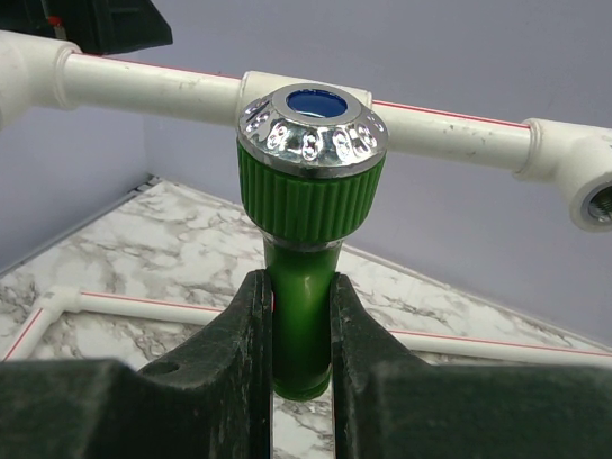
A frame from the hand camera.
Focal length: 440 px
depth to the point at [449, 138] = 220 millimeters.
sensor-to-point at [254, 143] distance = 101 millimeters.
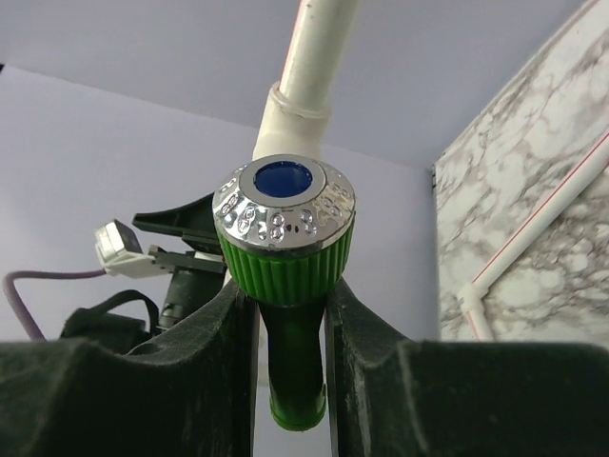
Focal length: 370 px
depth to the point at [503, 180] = 604 millimeters.
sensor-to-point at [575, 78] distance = 506 millimeters.
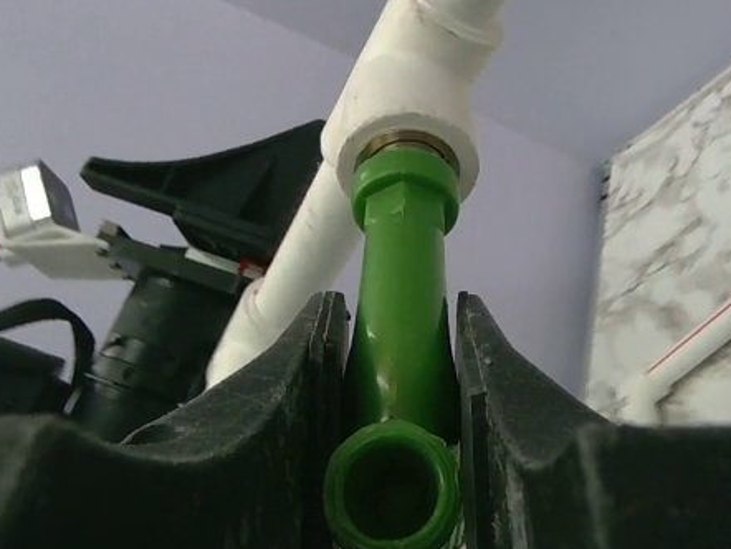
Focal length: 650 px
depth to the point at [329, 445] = 109 millimeters.
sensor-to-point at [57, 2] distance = 703 millimeters.
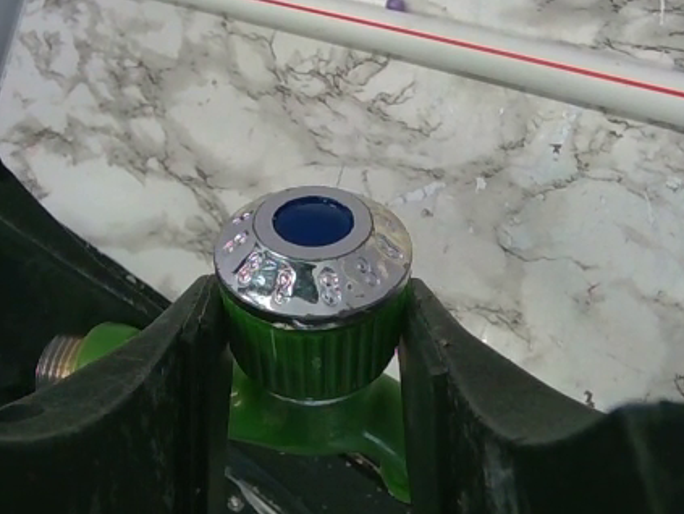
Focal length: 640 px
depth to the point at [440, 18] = 376 millimeters.
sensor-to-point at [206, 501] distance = 104 millimeters.
